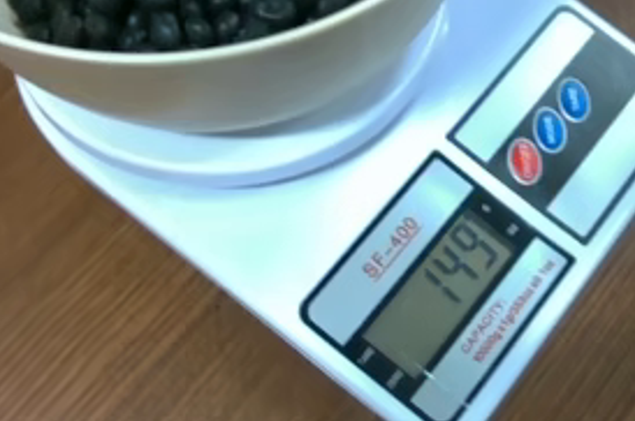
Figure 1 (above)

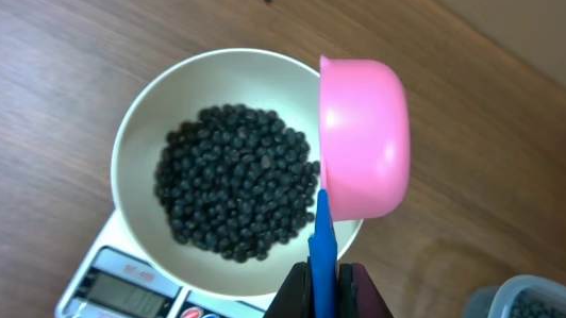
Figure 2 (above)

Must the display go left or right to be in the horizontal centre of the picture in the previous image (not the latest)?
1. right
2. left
2. left
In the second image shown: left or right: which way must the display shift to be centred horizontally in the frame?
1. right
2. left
1. right
